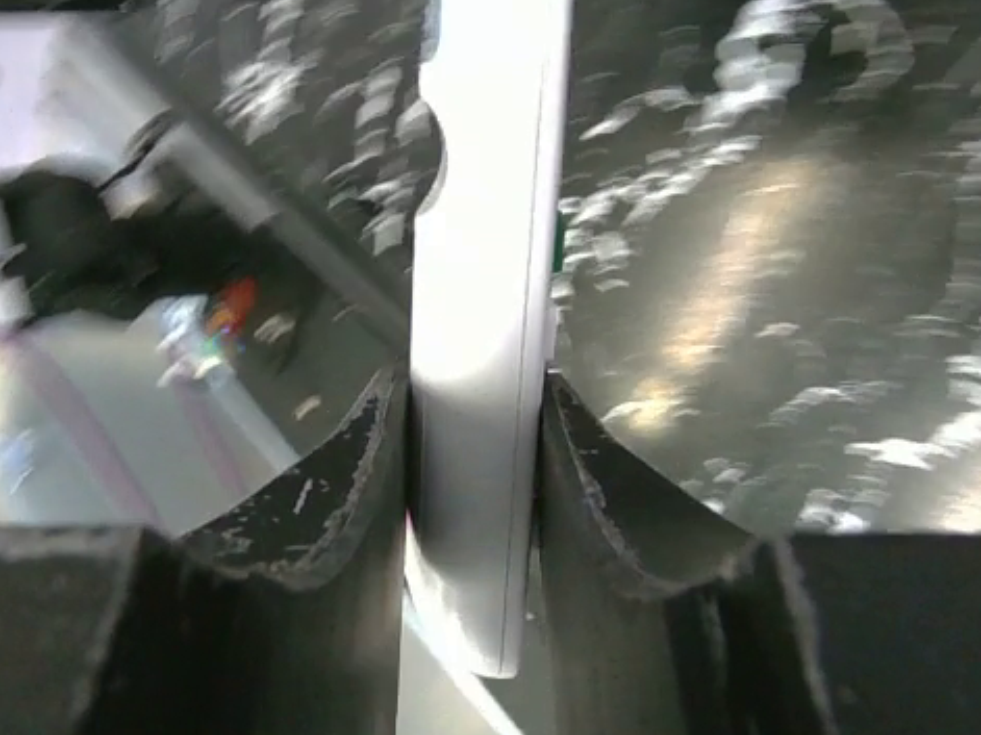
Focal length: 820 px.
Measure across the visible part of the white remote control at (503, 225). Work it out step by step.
Actual size ~ 2.1 cm
Opposite edges: (418, 219), (555, 229)
Apparent size = sqrt((555 - 418)**2 + (229 - 219)**2) = 137 px
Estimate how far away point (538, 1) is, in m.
0.108
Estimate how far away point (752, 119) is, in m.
0.325
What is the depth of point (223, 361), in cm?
56.9
